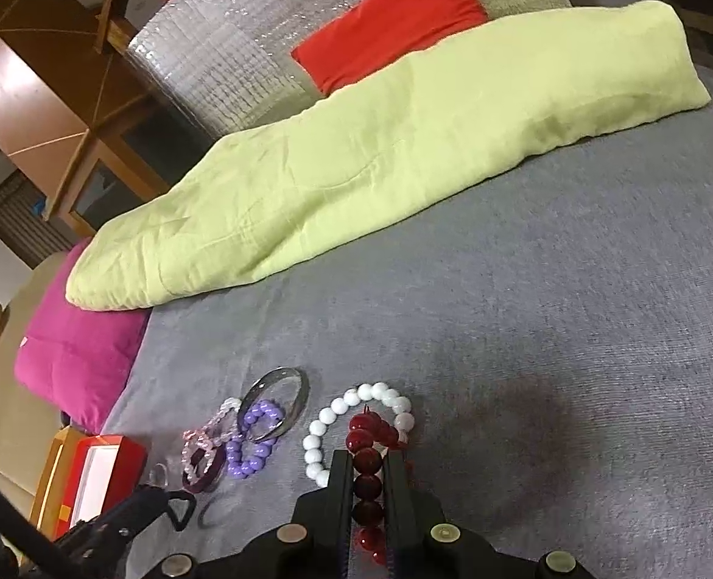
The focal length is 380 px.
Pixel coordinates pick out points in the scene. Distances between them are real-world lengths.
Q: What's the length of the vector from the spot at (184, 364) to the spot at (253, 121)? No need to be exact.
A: About 76 cm, straight-line.
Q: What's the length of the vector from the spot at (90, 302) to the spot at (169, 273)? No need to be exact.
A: About 20 cm, straight-line.
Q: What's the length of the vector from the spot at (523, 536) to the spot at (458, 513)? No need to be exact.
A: About 3 cm, straight-line.
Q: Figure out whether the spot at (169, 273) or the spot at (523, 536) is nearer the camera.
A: That's the spot at (523, 536).
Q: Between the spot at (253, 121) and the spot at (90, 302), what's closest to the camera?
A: The spot at (90, 302), it seems.
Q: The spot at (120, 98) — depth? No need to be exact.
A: Around 80 cm.
